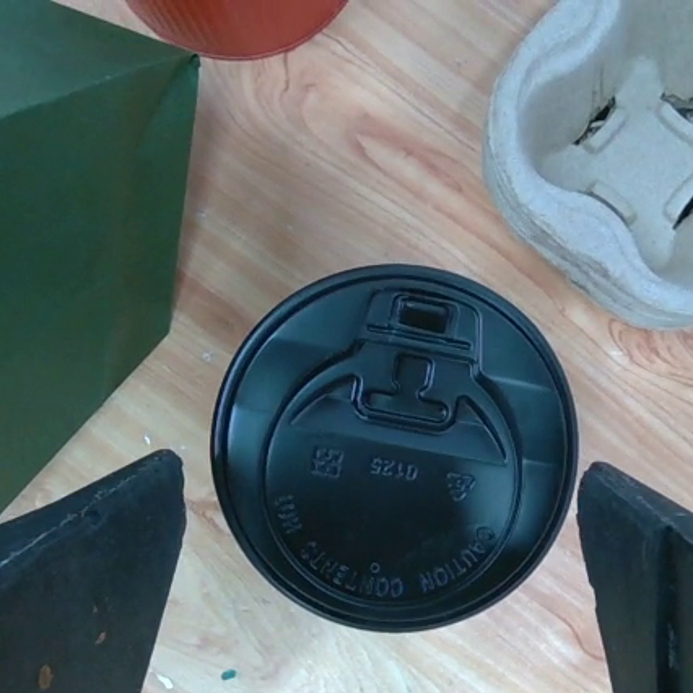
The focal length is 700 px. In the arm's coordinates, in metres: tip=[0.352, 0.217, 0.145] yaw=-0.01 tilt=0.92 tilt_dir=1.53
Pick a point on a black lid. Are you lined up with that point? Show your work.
Black lid: at (397, 423)
Spot straight below the gripper: (380, 467)
Gap right in the image ≈ 0.004 m
Gap up in the image ≈ 0.010 m
Image right, in the arm's axes = (cos(yaw), sin(yaw)) = (cos(-0.01), sin(-0.01)) = (1.000, -0.010)
Image up, in the arm's axes = (-sin(yaw), cos(yaw)) = (0.010, 1.000)
Move = gap right · image right + gap up · image up = 0.004 · (1.000, -0.010) + 0.010 · (0.010, 1.000) = (0.004, 0.010) m
Target = tip + move = (0.352, 0.217) + (0.004, 0.010) = (0.356, 0.227) m
Distance to move = √(0.004² + 0.010²) = 0.011 m
Lined up (within 0.02 m)? 0.011 < 0.02, so yes
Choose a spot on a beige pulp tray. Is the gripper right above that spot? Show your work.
Beige pulp tray: at (680, 153)
Spot straight below the gripper: (380, 467)
Gap right in the image ≈ 0.106 m
Gap up in the image ≈ 0.104 m
Image right, in the arm's axes = (cos(yaw), sin(yaw)) = (cos(-0.01), sin(-0.01)) = (1.000, -0.010)
Image up, in the arm's axes = (-sin(yaw), cos(yaw)) = (0.010, 1.000)
Move = gap right · image right + gap up · image up = 0.106 · (1.000, -0.010) + 0.104 · (0.010, 1.000) = (0.107, 0.103) m
Target = tip + move = (0.352, 0.217) + (0.107, 0.103) = (0.459, 0.320) m
Distance to move = √(0.107² + 0.103²) = 0.149 m
Lined up (within 0.02 m)? 0.149 ≥ 0.02, so no
